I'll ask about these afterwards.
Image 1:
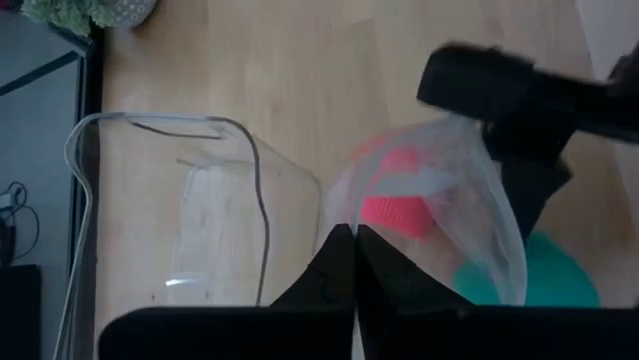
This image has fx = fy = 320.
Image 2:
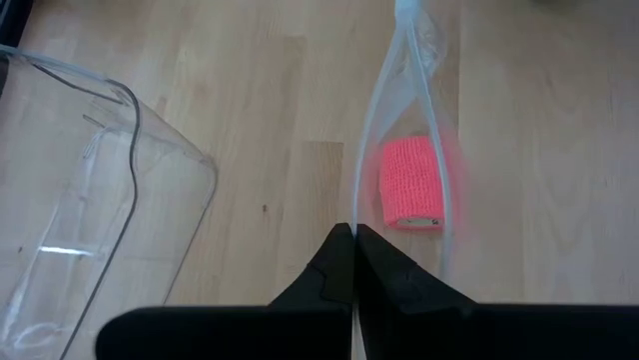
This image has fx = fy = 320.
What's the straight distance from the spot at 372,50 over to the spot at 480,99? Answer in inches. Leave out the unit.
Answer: 3.8
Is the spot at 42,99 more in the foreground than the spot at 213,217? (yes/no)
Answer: no
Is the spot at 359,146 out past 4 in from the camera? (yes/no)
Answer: yes
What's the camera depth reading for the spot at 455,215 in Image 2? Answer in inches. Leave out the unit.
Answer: 9.2
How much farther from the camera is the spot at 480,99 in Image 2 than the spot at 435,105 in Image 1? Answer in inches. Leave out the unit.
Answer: 5.3
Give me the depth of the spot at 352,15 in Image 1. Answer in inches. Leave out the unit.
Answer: 10.8
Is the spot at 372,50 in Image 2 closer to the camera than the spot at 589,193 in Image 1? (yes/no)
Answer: no
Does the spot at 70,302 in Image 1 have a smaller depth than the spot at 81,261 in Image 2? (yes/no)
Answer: no
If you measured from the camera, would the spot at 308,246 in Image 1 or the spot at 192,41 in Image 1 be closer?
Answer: spot at 308,246 in Image 1
